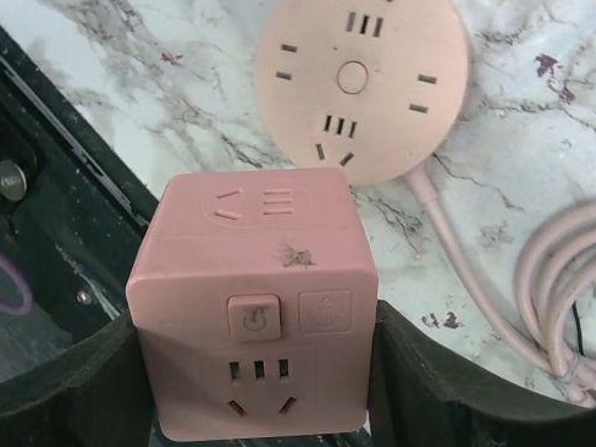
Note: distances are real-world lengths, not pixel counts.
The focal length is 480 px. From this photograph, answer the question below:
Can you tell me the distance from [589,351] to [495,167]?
0.107m

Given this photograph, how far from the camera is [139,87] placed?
29.9cm

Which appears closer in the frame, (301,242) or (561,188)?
(301,242)

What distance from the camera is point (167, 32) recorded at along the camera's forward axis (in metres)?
0.282

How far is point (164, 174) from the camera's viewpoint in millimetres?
309

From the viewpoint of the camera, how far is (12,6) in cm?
31.8

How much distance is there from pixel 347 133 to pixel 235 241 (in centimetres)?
12.7

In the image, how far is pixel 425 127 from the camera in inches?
8.51

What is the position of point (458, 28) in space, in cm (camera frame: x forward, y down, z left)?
(20.2, -8.1, -6.7)

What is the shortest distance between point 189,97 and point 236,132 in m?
0.036

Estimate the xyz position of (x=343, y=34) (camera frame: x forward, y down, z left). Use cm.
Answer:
(21.9, -8.5, -2.0)

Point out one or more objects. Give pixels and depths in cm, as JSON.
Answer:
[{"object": "round pale pink socket hub", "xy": [360, 70], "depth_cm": 22.0}, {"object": "pale pink cube plug adapter", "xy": [258, 266], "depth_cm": 11.0}]

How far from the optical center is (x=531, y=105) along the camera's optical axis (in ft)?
0.736

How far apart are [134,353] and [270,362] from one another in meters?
0.033

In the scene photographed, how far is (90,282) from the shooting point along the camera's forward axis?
355mm

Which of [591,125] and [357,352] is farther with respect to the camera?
[591,125]

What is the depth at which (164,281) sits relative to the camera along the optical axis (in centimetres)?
10.8

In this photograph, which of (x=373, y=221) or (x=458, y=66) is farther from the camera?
(x=373, y=221)
